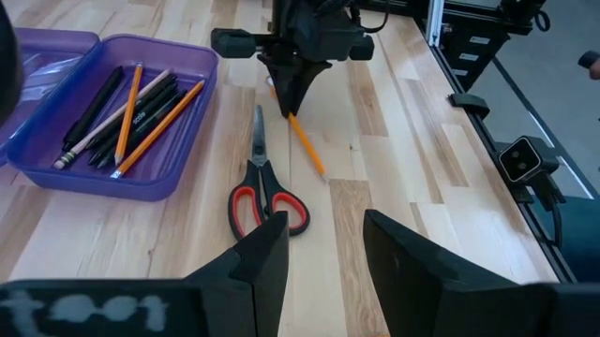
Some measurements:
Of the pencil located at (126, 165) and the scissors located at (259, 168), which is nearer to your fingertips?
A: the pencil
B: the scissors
B
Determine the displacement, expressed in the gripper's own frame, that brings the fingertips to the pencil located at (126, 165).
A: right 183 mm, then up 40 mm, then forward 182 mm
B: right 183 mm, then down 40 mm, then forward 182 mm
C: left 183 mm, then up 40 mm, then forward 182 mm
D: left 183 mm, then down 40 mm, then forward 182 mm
D
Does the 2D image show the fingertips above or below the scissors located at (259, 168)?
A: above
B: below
B
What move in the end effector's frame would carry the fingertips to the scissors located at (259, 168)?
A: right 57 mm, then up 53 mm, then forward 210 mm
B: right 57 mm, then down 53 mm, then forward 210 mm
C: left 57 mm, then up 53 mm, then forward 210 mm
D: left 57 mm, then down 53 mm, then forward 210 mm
D
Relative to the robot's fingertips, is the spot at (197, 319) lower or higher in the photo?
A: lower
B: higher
A
